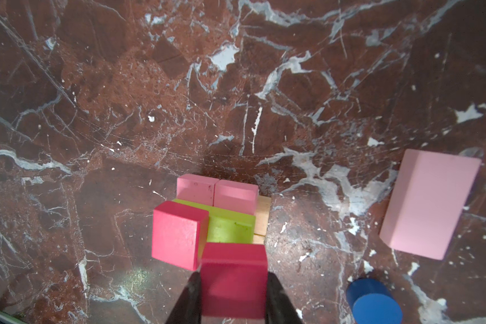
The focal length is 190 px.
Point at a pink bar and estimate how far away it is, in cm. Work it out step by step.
Position in the image: (435, 178)
Opposite edges: (412, 253), (444, 154)
Size in the image = √((444 - 412)² + (253 - 154)²) = 104 px
Physical size ≈ 6.0 cm
Depth = focal length · physical size / size in the image = 190 · 6.0 / 104 = 11.0 cm
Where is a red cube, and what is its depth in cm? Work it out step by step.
Position in the image: (235, 264)
Opposite edges: (201, 278), (266, 282)
Size in the image = √((266 - 201)² + (282 - 278)²) = 65 px
Physical size ≈ 2.9 cm
Depth = focal length · physical size / size in the image = 190 · 2.9 / 65 = 8.5 cm
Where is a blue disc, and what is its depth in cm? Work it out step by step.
Position in the image: (377, 311)
Opposite edges: (356, 320), (397, 304)
Size in the image = √((397 - 356)² + (320 - 304)²) = 44 px
Physical size ≈ 2.9 cm
Depth = focal length · physical size / size in the image = 190 · 2.9 / 44 = 12.5 cm
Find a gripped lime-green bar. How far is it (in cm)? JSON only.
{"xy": [231, 226], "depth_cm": 11.8}
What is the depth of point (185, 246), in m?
0.110
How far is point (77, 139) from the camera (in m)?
0.194
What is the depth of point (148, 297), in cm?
20.7
